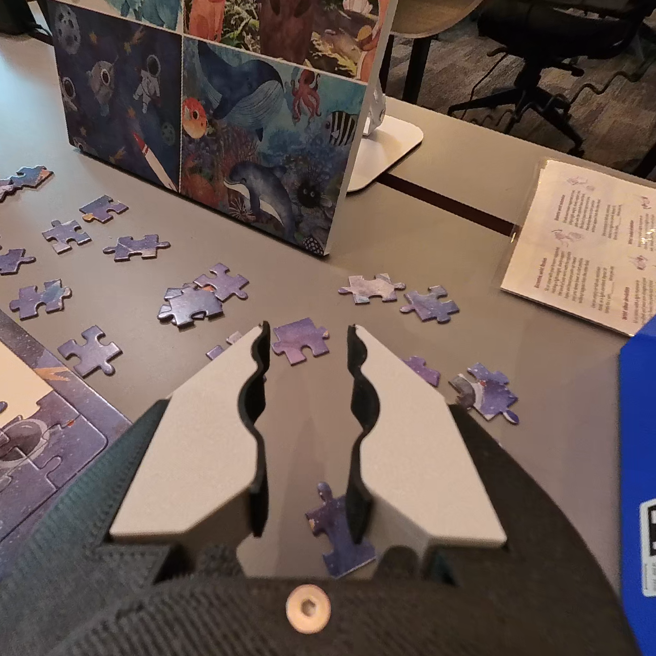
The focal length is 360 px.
1. I want to know how far the spot at pixel (525, 448) is from the spot at pixel (362, 344). Use millimetres.
Estimated: 142 millimeters.
2. Find the real distance, not the image one, between the spot at pixel (623, 224) and the spot at pixel (95, 212). Use millimetres.
Roughly 462 millimeters.
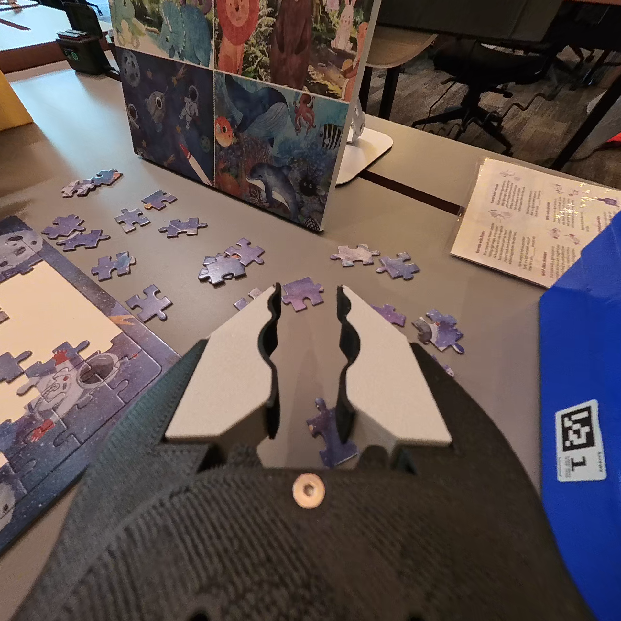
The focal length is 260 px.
3. I want to know how far the spot at pixel (304, 392) is from the spot at pixel (98, 505). Use millimetres.
Estimated: 142 millimeters.
4. Find the real distance, not the image one, between the spot at pixel (521, 125) and the spot at pixel (251, 18). Use millimetres.
Roughly 2743 millimeters.
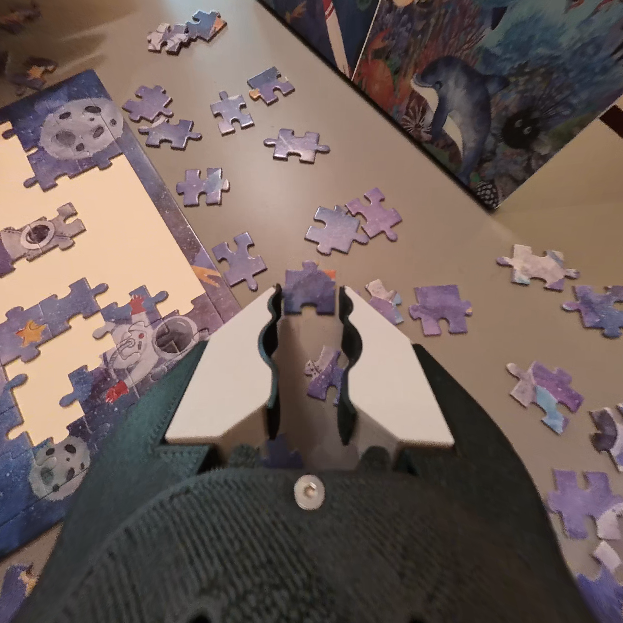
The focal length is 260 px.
5. I want to know how far the spot at pixel (307, 264) is from the spot at pixel (76, 228). Use millimetres.
Estimated: 164 millimeters.
6. Find the real distance, not the image one, between the spot at pixel (440, 272) and the spot at pixel (171, 58). Use millimetres.
Roughly 286 millimeters.
